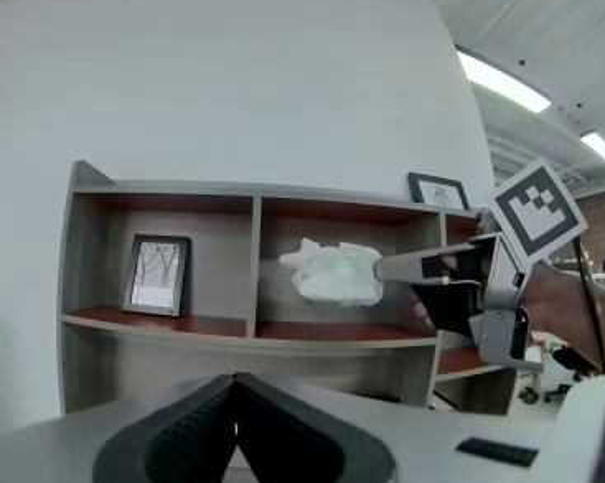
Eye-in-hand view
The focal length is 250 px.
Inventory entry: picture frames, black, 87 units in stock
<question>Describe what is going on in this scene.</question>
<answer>A hand-held gripper is holding a pale, crumpled-looking item in front of a grey wooden shelf unit against a white wall. Framed pictures sit in and on the shelf unit, and a pale surface with a dark object on it is in the foreground. Ceiling lights are visible at the upper right.</answer>
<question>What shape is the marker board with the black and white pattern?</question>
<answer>The marker board is square.</answer>
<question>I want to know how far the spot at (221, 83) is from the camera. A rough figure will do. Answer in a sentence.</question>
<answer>It's roughly 49 cm from the lens.</answer>
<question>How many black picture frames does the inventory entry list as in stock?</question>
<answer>The entry lists 87 units in stock.</answer>
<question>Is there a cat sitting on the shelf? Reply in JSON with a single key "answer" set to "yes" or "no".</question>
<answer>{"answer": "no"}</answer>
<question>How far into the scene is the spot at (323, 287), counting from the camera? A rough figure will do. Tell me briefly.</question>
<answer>Roughly 28 cm from the viewpoint.</answer>
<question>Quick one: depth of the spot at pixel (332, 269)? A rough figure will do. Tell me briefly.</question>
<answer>About 28 cm from the camera.</answer>
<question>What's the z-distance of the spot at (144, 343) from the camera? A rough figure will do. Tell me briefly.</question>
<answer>39 cm from the camera.</answer>
